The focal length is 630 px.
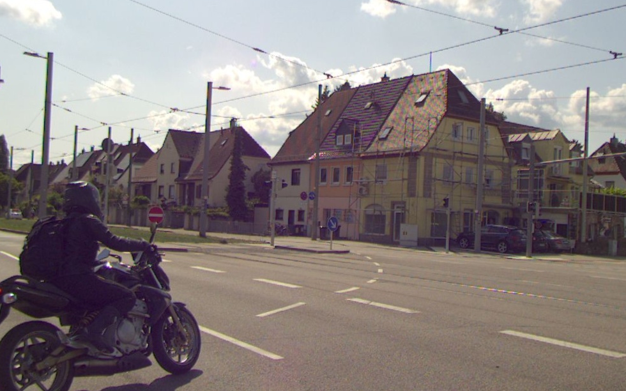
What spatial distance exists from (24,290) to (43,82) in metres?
29.2

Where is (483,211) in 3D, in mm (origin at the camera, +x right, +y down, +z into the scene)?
(12686, 1108, 48039)

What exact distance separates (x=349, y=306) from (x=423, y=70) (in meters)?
42.9

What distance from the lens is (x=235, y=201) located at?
59043mm

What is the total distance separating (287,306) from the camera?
29.0ft

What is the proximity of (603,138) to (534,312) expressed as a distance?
218 ft

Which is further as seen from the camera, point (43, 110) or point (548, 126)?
point (548, 126)

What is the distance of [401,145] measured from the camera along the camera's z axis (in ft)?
143

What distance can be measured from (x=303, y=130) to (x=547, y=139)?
20291mm

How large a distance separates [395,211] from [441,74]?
35.1ft

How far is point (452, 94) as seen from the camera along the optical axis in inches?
1838

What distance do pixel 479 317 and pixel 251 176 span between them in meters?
58.7

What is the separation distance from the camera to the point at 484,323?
809cm

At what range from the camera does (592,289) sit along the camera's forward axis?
14.3m

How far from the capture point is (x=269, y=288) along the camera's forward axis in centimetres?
1046

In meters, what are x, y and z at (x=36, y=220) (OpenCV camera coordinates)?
(-1.94, 0.16, 4.31)

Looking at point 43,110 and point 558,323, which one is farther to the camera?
point 43,110

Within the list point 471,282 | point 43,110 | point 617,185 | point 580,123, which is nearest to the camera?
point 471,282

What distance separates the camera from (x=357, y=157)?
1898 inches

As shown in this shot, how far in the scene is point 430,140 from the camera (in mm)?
44200

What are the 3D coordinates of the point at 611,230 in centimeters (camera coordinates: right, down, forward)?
(2271, 254, 4956)

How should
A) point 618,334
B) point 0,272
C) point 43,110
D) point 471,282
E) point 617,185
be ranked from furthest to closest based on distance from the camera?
1. point 617,185
2. point 43,110
3. point 471,282
4. point 618,334
5. point 0,272
